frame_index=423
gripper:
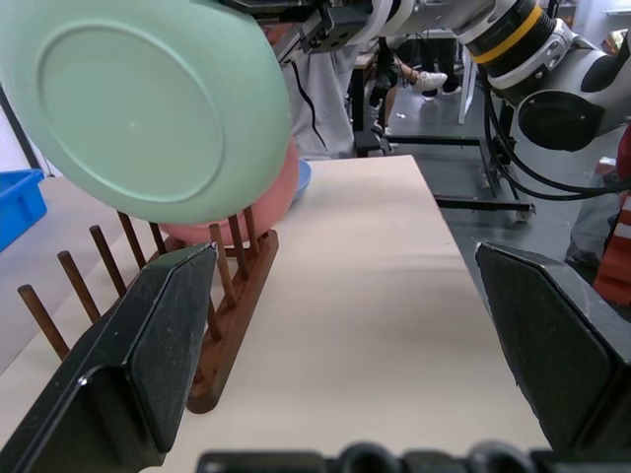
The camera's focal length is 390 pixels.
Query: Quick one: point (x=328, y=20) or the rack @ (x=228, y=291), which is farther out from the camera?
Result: The rack @ (x=228, y=291)
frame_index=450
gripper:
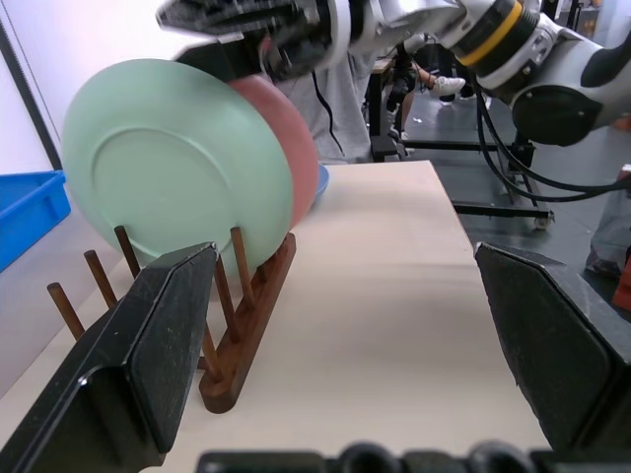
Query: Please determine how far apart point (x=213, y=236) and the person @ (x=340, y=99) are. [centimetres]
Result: 87.7 centimetres
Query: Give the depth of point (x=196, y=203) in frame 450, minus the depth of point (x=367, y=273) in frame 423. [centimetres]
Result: -8.7 centimetres
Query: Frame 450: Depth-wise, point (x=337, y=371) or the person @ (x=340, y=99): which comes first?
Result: Point (x=337, y=371)
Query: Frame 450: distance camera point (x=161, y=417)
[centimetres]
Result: 6.8 centimetres
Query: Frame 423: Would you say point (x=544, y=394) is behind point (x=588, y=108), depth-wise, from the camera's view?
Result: No
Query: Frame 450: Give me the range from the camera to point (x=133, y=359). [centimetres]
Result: 6.0 centimetres
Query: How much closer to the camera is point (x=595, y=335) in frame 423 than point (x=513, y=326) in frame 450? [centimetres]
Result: 2.3 centimetres
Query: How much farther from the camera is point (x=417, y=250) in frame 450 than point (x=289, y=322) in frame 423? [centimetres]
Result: 8.6 centimetres
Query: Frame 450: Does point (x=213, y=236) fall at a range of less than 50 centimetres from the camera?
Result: Yes
